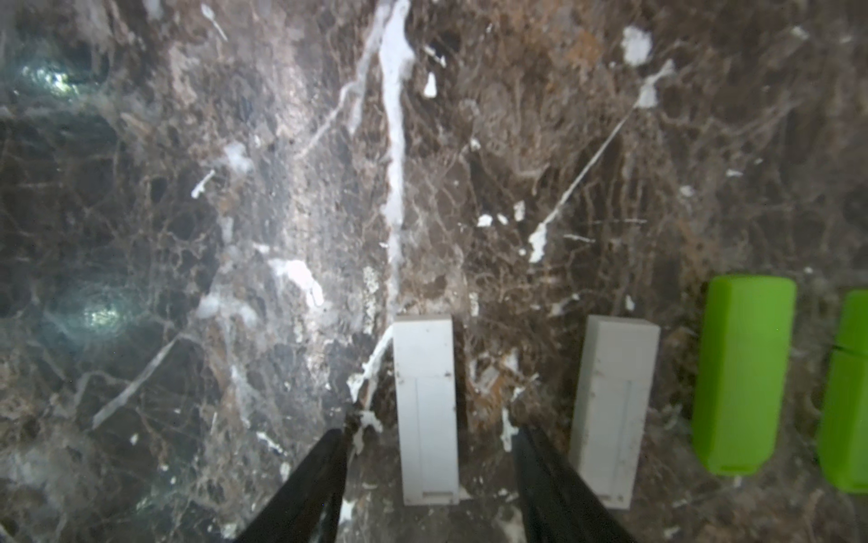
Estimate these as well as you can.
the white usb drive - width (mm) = 19
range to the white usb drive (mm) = 94
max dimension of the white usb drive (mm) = 61
